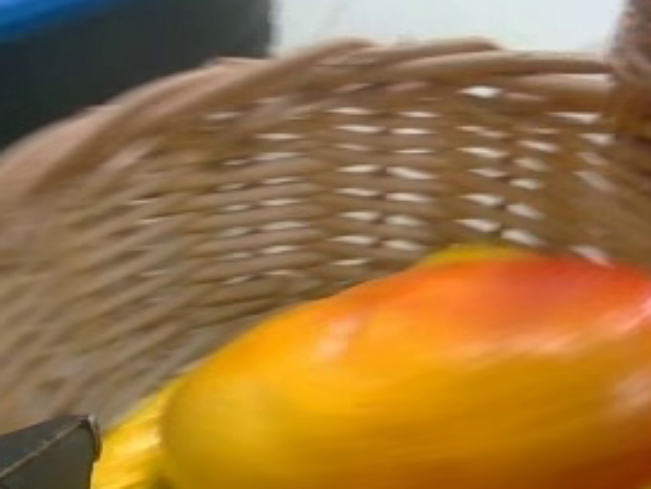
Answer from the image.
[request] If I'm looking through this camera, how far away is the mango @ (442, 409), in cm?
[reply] Somewhere near 14.9 cm.
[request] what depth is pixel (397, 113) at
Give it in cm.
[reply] Close to 21.5 cm.
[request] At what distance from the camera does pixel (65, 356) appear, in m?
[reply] That's 0.218 m.
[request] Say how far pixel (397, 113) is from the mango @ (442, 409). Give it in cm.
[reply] I'd say 8.6 cm.
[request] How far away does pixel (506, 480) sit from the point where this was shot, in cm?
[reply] 14.8 cm or so.
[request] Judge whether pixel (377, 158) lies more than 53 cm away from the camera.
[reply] no
